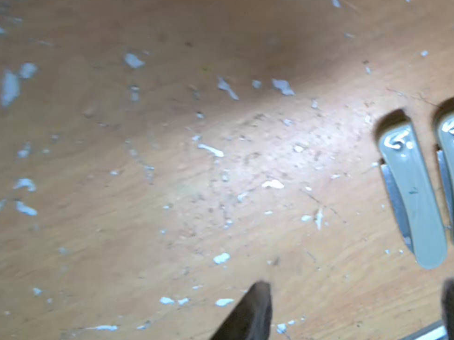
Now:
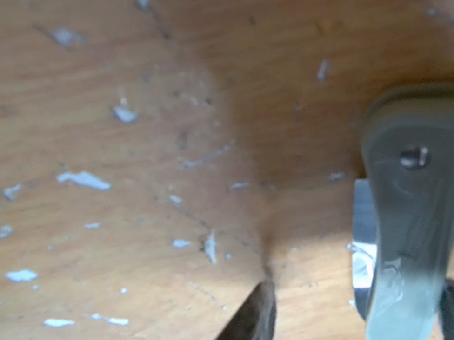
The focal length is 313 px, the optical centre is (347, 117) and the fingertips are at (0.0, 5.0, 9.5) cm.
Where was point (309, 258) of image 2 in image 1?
[363, 218]
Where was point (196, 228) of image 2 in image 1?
[314, 205]
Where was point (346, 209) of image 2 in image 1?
[381, 181]
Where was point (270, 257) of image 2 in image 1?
[346, 219]
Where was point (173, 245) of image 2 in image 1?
[301, 219]
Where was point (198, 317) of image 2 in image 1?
[304, 281]
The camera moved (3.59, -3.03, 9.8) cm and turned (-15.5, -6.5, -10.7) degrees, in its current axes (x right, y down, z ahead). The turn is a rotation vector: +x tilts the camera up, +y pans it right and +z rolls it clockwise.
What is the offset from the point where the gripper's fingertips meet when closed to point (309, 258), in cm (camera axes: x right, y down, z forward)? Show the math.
Same point in image 1: (363, 218)
Lens distortion: small
Without the rotation = (363, 218) rotated by (15.5, 6.5, 10.7) degrees = (387, 135)
Shift in y = 135 - 258 = -123 px
Pixels from centre = 135 - 117 = 18 px
Depth = (focal length · move down - pixels from centre · move ahead) / shift = (313 · (-3.03) - 18 · 9.8) / (-123) = (-948.39 - 176.4) / (-123) = -1124.79 / (-123) = 9.1 cm
Right of the camera ≈ -1.1 cm
Down from the camera ≈ 3.8 cm
From the fingertips = (right, down, depth) - fingertips = (-1.1, 3.8, 9.1) - (0.0, 5.0, 9.5) = (-1.1, -1.2, -0.4) cm
Between the fingers? maybe
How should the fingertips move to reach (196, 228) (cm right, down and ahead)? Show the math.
Same point in image 1: (314, 205)
Lens distortion: small
Without the rotation = (314, 205) rotated by (15.5, 6.5, 10.7) degrees = (343, 114)
Shift in x = 343 - 196 = 147 px
Pixels from centre = 343 - 347 = -4 px
Depth = (focal length · move right - pixels from centre · move ahead) / shift = (313 · 3.59 - (-4) · 9.8) / 147 = (1123.67 - (-39.2)) / 147 = 1162.87 / 147 = 7.9 cm
Right of the camera ≈ -3.8 cm
Down from the camera ≈ 2.6 cm
From the fingertips = (right, down, depth) - fingertips = (-3.8, 2.6, 7.9) - (0.0, 5.0, 9.5) = (-3.8, -2.4, -1.6) cm
Between the fingers? no
